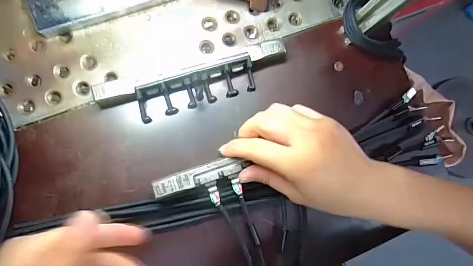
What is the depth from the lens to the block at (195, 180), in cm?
26.6
